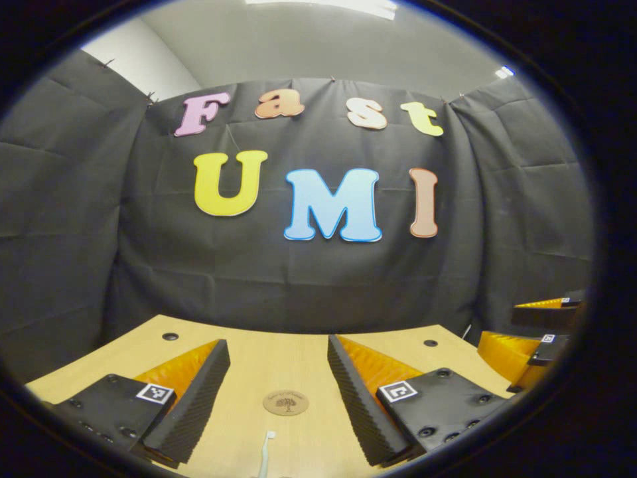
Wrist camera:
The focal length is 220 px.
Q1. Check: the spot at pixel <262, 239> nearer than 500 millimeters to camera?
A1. No

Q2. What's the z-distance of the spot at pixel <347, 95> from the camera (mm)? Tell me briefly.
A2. I'd say 935 millimeters.

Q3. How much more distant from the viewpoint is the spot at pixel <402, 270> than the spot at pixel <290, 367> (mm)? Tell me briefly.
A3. 366 millimeters behind.

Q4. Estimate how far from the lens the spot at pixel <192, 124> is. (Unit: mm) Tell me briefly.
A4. Estimated at 875 millimeters.

